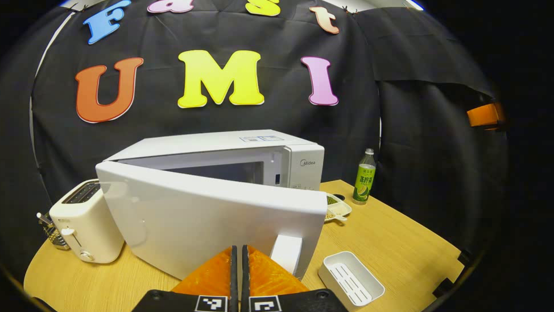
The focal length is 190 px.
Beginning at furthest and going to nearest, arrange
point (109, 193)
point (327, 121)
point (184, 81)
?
point (327, 121) > point (184, 81) > point (109, 193)

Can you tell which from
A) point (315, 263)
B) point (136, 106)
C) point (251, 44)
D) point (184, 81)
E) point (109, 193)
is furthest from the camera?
point (251, 44)

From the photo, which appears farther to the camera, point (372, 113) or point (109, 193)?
point (372, 113)

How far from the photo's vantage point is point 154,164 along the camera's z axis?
0.23 metres

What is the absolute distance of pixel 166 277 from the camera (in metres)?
0.22

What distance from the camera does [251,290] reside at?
71 mm

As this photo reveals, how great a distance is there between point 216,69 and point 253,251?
2.390ft

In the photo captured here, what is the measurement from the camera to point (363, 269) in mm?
254

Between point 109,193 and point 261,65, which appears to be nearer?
point 109,193

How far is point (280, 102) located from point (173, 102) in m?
0.44

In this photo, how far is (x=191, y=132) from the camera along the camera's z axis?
0.63 m

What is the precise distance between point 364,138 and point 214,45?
2.820ft

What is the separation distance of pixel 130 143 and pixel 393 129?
1207 millimetres

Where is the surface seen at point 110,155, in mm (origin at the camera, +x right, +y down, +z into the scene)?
(-609, -22, 463)

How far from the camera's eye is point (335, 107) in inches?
33.50

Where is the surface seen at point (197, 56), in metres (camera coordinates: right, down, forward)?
(-0.290, -0.465, 0.574)

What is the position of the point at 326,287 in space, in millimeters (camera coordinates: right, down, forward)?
(109, 268, 246)

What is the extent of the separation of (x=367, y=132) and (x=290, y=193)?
2.932 feet

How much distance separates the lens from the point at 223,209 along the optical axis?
141 mm

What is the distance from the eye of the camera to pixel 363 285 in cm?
23.6

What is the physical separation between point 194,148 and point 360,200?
563 millimetres

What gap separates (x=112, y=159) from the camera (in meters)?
0.20

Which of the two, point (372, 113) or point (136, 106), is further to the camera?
point (372, 113)
